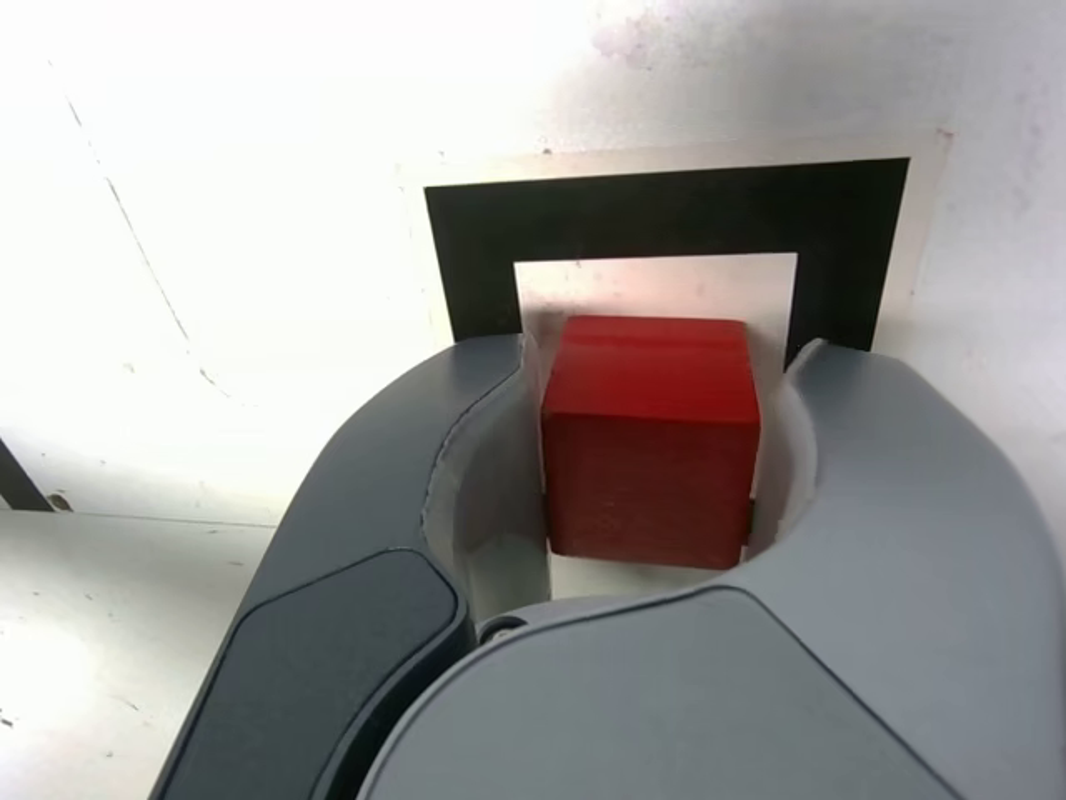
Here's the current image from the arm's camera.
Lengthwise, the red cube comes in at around 0.05 meters.
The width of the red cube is 0.04 meters.
